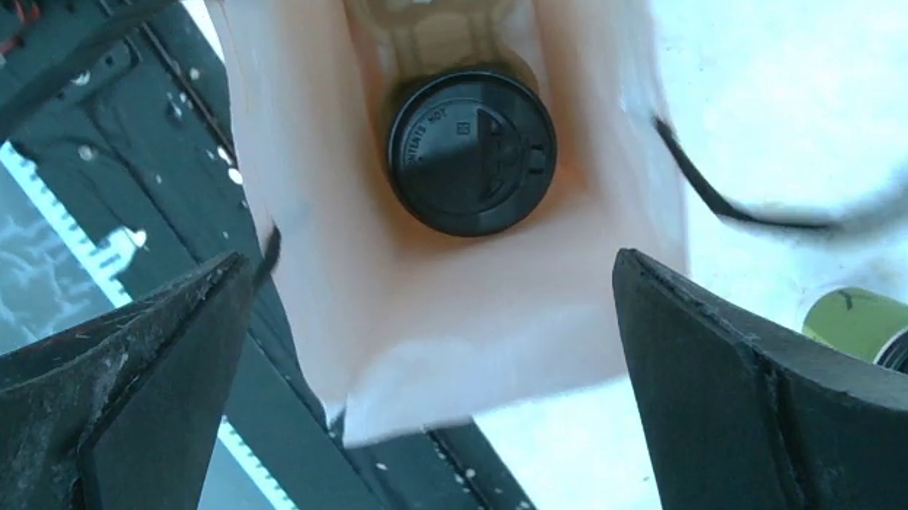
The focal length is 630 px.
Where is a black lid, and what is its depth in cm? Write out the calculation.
Position in the image: (472, 137)
Edge pixels: (388, 153), (556, 153)
Size in pixels = 556 - 388 = 168 px
Actual size ≈ 8.6 cm
Depth = focal length * actual size / size in pixels = 630 * 8.6 / 168 = 32.2 cm
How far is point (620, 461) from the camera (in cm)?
49.5
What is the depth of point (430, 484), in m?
0.485
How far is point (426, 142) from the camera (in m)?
0.323
